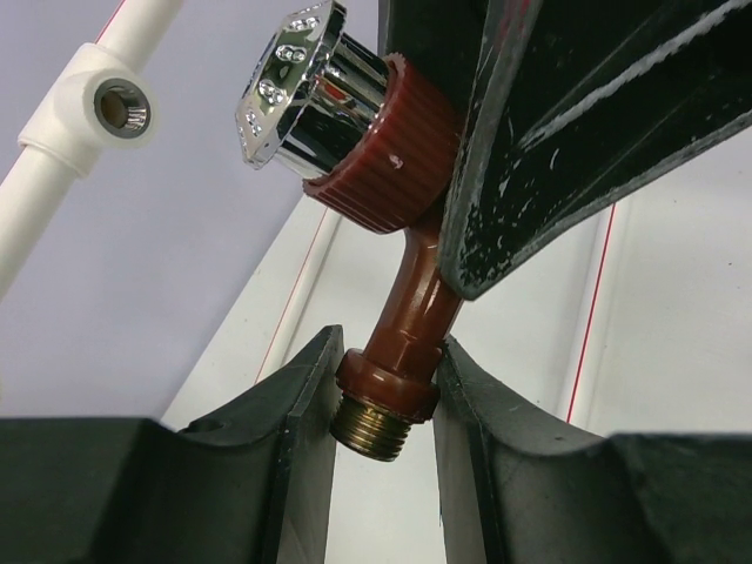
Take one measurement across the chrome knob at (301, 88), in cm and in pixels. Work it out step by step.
True span ≈ 2.9 cm
Edges: (258, 65), (370, 126)
Apparent span = √((370 - 258)² + (126 - 65)²) = 128 px
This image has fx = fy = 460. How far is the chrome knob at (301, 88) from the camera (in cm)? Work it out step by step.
Depth = focal length × true span / apparent span = 460 × 2.9 / 128 = 10.4 cm
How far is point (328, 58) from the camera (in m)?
0.097
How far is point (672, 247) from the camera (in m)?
0.426
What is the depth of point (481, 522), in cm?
6.5
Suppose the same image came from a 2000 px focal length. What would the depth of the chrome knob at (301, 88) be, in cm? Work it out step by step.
Depth = focal length × true span / apparent span = 2000 × 2.9 / 128 = 45.3 cm
